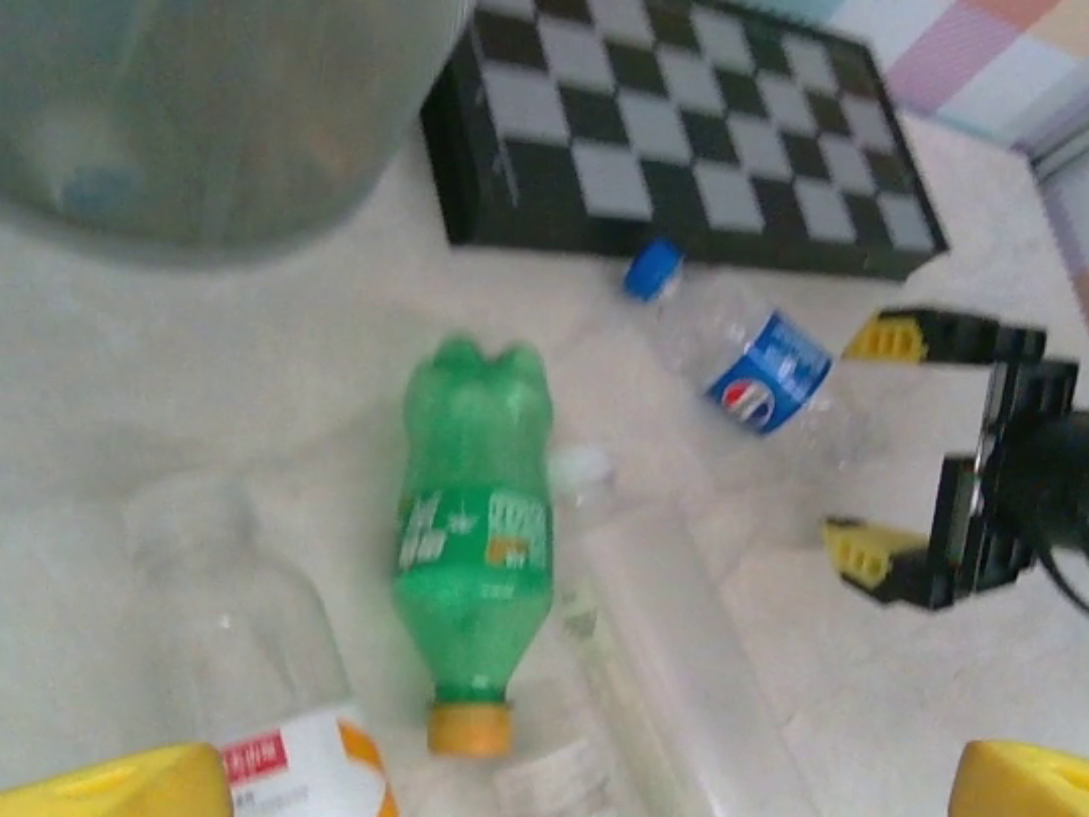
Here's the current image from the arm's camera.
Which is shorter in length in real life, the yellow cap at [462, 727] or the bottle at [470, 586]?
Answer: The yellow cap.
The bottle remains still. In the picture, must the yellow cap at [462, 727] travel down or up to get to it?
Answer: Up.
